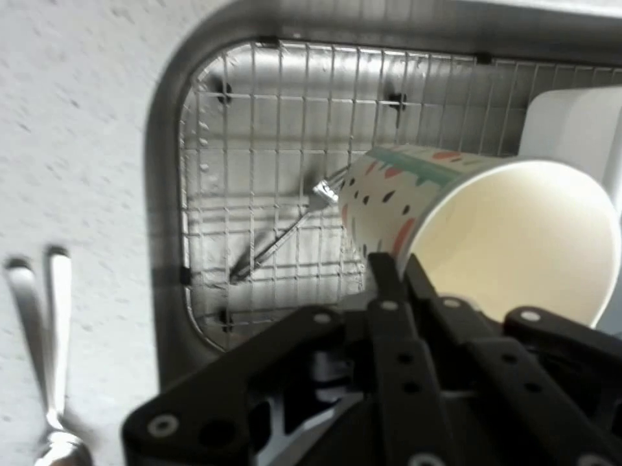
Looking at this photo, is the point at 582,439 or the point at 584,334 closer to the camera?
the point at 582,439

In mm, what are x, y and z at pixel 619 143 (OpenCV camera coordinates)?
(255, -74, 397)

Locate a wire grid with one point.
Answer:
(252, 97)

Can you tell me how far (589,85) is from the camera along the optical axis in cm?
57.5

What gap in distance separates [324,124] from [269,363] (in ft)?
1.418

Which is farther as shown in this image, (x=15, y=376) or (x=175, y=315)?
(x=175, y=315)

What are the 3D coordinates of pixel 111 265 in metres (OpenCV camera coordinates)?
(-0.112, 0.018, 0.265)

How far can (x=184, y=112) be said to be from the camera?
0.457m

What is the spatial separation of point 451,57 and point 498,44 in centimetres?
4.8

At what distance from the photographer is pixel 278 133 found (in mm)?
497

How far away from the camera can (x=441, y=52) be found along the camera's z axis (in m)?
0.510

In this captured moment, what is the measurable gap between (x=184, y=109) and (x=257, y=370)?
1.320 ft

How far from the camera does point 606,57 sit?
552 millimetres

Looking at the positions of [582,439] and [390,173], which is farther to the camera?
[390,173]

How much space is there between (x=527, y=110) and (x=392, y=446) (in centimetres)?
57.7

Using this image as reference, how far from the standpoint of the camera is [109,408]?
0.971 ft

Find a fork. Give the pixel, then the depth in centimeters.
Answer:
(316, 202), 52.0 centimeters

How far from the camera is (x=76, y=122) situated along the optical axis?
0.237 metres

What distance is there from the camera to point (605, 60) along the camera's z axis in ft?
1.849
